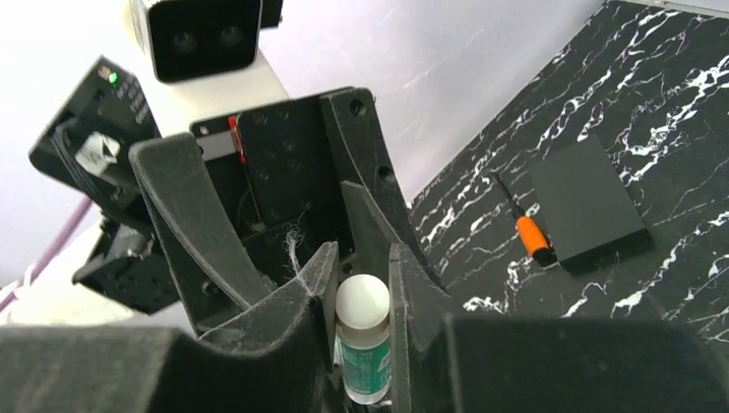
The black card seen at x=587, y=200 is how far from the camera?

Looks like 515 mm.

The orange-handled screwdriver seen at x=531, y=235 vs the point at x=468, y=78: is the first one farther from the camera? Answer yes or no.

No.

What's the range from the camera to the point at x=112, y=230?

The depth is 310 mm.

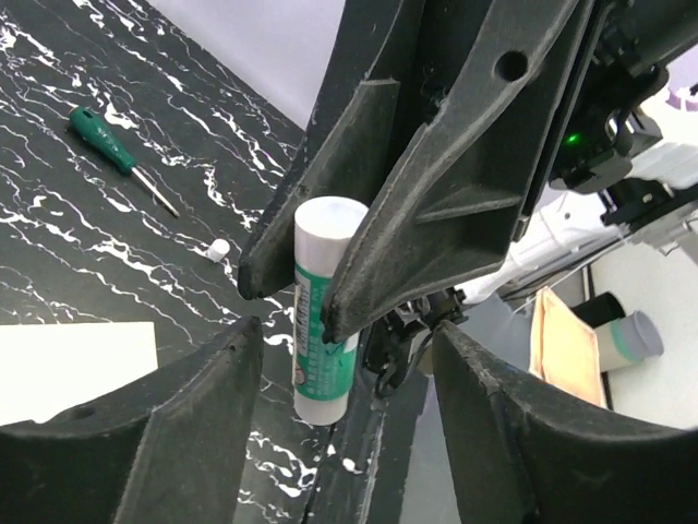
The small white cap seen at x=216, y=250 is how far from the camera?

Looks like 561 mm.

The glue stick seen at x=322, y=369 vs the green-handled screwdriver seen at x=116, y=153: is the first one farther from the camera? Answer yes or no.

No.

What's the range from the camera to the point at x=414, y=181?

The depth is 112 mm.

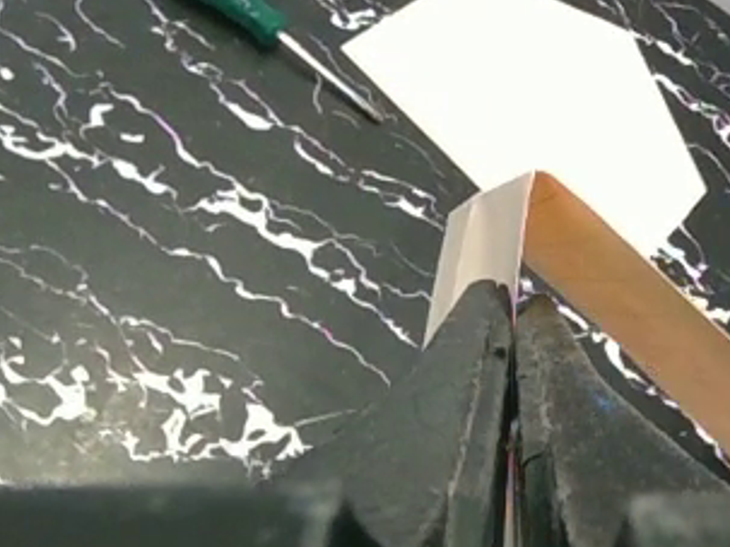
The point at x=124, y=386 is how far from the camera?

Looks like 494 mm.

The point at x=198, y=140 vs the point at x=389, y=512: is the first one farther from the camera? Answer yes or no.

Yes.

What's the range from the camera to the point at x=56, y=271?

The depth is 509 mm.

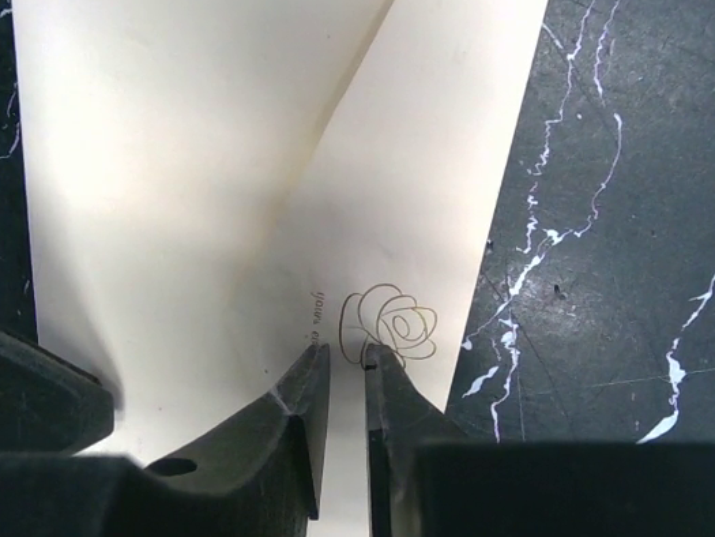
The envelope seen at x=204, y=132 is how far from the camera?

Looks like 136 mm.

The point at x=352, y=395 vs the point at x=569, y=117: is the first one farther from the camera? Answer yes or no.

Yes.

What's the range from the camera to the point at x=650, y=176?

The depth is 131 mm.

